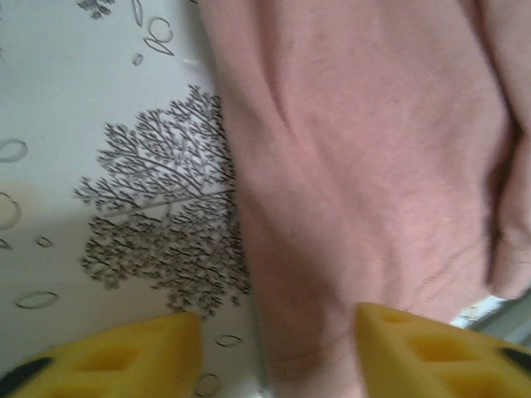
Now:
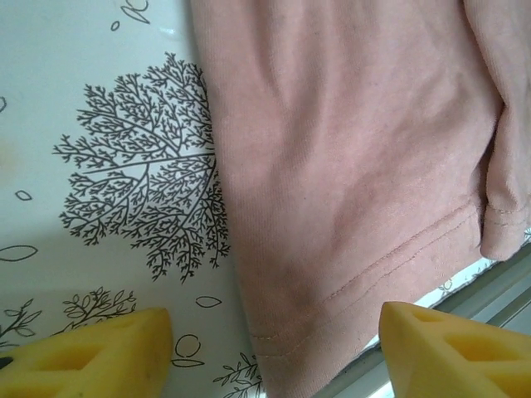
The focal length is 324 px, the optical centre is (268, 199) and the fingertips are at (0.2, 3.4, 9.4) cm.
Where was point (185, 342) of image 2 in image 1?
[206, 382]
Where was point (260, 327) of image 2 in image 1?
[276, 354]
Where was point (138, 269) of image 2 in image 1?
[159, 312]
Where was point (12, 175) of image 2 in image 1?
[32, 221]
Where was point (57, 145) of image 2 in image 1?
[78, 189]
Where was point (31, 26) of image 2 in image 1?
[51, 65]
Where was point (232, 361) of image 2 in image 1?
out of view
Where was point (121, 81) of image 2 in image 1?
[143, 118]
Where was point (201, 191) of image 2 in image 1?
[224, 229]
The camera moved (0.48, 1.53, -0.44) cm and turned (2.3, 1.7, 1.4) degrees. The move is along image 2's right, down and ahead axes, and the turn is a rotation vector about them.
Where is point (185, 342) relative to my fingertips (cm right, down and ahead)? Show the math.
Match in image 1: (206, 382)
Lens distortion: small
With the camera's turn undone = (206, 382) rotated by (-2.3, -1.7, -1.4) degrees = (199, 402)
Shift in y = 402 − 342 = 60 px
Pixels from centre = 402 − 199 = 203 px
Depth = (focal length × move down − pixels from centre × move ahead) ÷ shift = (324 × 1.53 − 203 × (-0.44)) ÷ 60 = (495.72 − (-89.32)) ÷ 60 = 585.04 ÷ 60 = 9.8 cm
Right of the camera = (x − centre x) × depth ÷ focal length = (185 − 268) × 9.8 ÷ 324 = -2.5 cm
Down from the camera = (y − centre y) × depth ÷ focal length = (342 − 199) × 9.8 ÷ 324 = 4.3 cm
Offset = (right, down, depth) − fingertips = (-2.5, 4.3, 9.8) − (0.2, 3.4, 9.4) = (-2.7, 0.9, 0.4) cm
Between the fingers? maybe
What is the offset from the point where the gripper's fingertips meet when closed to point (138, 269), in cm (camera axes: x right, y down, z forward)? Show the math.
Match in image 1: (159, 312)
Lens distortion: small
With the camera's turn undone = (159, 312) rotated by (-2.3, -1.7, -1.4) degrees = (149, 331)
Shift in y = 331 − 269 = 62 px
Pixels from centre = 331 − 199 = 132 px
Depth = (focal length × move down − pixels from centre × move ahead) ÷ shift = (324 × 1.53 − 132 × (-0.44)) ÷ 62 = (495.72 − (-58.08)) ÷ 62 = 553.8 ÷ 62 = 8.9 cm
Right of the camera = (x − centre x) × depth ÷ focal length = (138 − 268) × 8.9 ÷ 324 = -3.6 cm
Down from the camera = (y − centre y) × depth ÷ focal length = (269 − 199) × 8.9 ÷ 324 = 1.9 cm
Offset = (right, down, depth) − fingertips = (-3.6, 1.9, 8.9) − (0.2, 3.4, 9.4) = (-3.8, -1.5, -0.5) cm
Between the fingers? maybe
